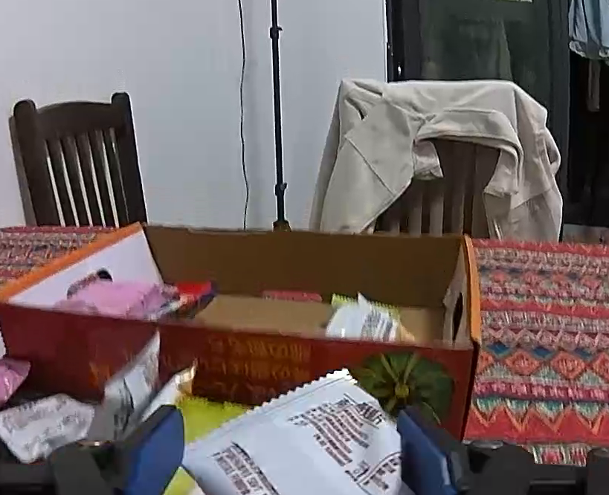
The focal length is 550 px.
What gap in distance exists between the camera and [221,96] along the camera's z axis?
5.914 feet

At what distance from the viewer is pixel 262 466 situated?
120 millimetres

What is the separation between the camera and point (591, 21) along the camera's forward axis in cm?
219.3

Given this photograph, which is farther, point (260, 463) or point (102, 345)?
point (102, 345)

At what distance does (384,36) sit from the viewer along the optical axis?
190.2 centimetres

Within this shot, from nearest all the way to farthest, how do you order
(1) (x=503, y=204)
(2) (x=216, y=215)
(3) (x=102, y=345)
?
(3) (x=102, y=345) → (1) (x=503, y=204) → (2) (x=216, y=215)

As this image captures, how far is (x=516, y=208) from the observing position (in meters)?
1.18

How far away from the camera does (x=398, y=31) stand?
193.0 cm

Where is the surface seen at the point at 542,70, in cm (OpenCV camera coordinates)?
(89.6, -68.1, 188.3)

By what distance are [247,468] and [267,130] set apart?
1.88 metres

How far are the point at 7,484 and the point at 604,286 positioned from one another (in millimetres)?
599

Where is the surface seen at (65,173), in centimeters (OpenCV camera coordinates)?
(-50.0, -16.2, 108.3)

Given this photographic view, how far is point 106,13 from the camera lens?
3.991 feet

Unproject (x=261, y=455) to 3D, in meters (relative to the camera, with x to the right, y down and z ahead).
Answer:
(-0.010, 0.048, 0.122)

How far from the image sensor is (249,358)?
30.0 centimetres

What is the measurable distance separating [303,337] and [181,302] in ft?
0.58

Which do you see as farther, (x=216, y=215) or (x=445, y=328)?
(x=216, y=215)

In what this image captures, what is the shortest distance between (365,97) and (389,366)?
104.2cm

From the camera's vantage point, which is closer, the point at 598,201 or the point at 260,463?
the point at 260,463

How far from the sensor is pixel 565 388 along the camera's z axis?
348 millimetres

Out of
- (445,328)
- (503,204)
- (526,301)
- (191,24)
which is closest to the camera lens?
(445,328)

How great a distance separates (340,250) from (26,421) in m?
0.31

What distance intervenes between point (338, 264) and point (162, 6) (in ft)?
4.16
